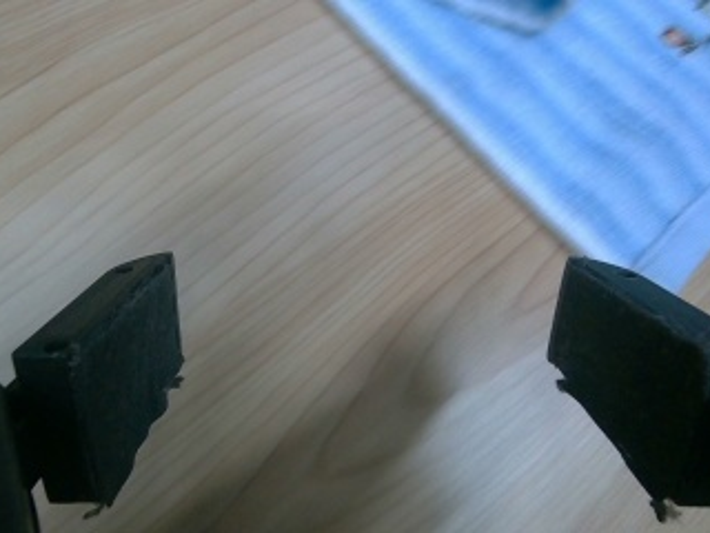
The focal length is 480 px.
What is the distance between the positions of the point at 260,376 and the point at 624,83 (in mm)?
157

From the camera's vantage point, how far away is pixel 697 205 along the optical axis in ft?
0.527

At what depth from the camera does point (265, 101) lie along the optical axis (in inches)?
5.71

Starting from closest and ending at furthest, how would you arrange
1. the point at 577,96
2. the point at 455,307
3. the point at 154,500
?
the point at 154,500 < the point at 455,307 < the point at 577,96

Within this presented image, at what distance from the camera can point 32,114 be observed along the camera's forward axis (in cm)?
12.8

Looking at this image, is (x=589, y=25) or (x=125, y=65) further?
(x=589, y=25)

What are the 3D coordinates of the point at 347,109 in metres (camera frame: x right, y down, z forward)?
(-0.003, -0.049, 0.150)

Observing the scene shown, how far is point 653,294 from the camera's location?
8.2 centimetres

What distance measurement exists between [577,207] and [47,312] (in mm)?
150

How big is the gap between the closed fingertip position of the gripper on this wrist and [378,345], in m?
0.019

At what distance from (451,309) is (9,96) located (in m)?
0.138

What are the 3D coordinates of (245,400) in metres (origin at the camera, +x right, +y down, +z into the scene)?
(-0.027, 0.033, 0.116)

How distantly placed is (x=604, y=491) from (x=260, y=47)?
0.159 m

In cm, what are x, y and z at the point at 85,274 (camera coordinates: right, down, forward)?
(-6.9, 0.2, 11.8)

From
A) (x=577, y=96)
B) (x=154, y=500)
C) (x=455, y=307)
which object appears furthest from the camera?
(x=577, y=96)

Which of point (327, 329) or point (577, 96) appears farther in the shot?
point (577, 96)

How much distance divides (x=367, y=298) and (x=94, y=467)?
8.0 cm

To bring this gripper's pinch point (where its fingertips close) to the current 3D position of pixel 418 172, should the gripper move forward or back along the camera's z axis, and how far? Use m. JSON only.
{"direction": "forward", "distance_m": 0.033}

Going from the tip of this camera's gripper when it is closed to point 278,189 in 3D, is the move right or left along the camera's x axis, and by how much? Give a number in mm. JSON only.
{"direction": "left", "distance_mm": 24}

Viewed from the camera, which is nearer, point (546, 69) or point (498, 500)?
point (498, 500)

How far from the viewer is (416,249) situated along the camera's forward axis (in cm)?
13.9

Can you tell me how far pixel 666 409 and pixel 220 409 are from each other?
0.089 metres

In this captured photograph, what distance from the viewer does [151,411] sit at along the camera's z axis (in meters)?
0.081

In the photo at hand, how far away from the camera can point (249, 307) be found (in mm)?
124

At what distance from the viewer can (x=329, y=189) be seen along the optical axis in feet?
0.458

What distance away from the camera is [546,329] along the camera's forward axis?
13.9cm

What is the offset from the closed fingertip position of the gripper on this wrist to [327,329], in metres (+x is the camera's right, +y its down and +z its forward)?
(-0.009, 0.009, 0.012)
